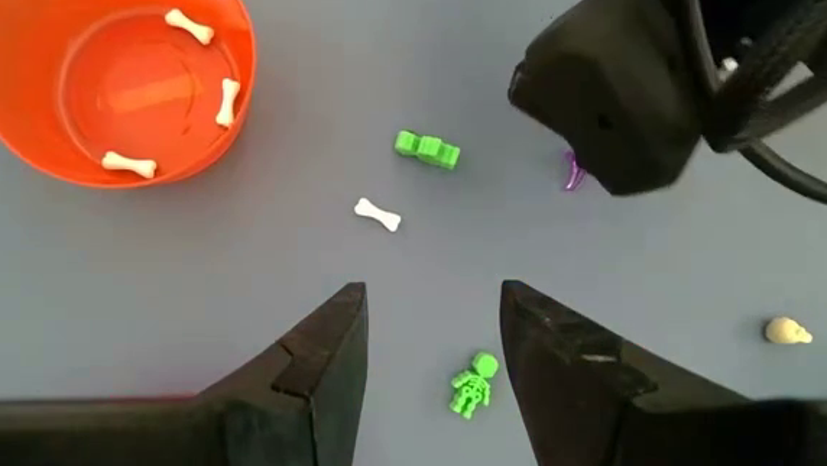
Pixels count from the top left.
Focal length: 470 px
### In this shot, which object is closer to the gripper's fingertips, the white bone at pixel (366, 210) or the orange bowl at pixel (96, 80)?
white bone

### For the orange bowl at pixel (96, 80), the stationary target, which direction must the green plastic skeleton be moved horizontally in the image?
left

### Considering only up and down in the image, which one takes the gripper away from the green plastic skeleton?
up

